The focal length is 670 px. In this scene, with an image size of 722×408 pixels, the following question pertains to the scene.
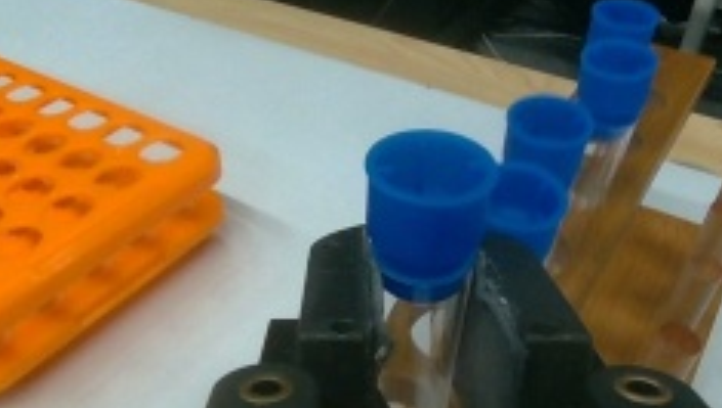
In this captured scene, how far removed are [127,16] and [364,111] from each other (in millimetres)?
227

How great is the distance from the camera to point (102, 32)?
0.479 m

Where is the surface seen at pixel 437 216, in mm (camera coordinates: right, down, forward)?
(8, 1, 69)

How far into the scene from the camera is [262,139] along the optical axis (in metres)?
0.364

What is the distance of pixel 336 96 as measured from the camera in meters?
0.401

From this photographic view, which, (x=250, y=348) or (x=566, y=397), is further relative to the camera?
(x=250, y=348)

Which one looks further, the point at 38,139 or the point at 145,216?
the point at 38,139

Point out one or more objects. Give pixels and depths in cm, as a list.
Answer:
- wooden rack [637,283]: 25.0 cm

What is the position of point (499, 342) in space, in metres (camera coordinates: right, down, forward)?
(0.016, 0.016, 0.076)

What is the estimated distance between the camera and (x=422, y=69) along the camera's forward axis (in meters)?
0.475

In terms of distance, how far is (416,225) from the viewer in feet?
0.231

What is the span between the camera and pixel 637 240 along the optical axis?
271 millimetres

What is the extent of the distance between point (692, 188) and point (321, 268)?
0.959 feet

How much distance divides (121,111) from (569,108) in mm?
215

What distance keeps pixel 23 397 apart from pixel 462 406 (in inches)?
7.72

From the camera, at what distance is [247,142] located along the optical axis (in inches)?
14.25

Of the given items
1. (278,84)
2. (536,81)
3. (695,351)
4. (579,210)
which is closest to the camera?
(695,351)

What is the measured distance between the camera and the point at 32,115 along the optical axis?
28.9 cm
